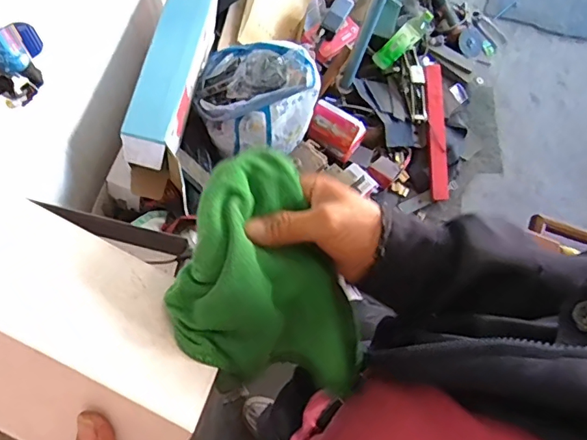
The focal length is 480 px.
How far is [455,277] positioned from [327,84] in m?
1.197

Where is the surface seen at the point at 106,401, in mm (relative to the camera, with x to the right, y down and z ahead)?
(-112, 108, 288)

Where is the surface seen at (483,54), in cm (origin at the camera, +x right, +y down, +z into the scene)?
(65.0, -57.3, 168.6)

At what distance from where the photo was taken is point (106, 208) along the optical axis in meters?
1.174

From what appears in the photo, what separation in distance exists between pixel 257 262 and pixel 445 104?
1374 mm

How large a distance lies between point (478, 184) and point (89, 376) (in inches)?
59.12

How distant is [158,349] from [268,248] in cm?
10.5

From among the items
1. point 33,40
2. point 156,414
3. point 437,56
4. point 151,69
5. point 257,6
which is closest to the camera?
point 156,414

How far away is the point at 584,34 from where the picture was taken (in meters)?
1.658

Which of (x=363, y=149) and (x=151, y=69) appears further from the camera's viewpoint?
(x=363, y=149)

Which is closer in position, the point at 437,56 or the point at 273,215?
the point at 273,215

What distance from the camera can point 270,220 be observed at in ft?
1.200

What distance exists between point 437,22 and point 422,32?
5.52 inches

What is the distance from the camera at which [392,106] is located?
1486mm

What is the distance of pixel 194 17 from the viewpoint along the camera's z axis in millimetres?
1022

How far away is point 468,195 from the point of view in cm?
157.4

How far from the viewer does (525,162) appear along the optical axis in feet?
5.316

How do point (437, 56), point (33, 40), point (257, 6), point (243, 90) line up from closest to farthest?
point (33, 40) → point (243, 90) → point (257, 6) → point (437, 56)

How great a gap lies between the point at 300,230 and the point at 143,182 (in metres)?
0.847

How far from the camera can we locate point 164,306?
35.3 cm

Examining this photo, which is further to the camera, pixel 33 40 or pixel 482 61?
pixel 482 61

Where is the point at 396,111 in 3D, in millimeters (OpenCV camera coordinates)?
(311, -334, 1484)

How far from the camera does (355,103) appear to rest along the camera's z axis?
1.472 m
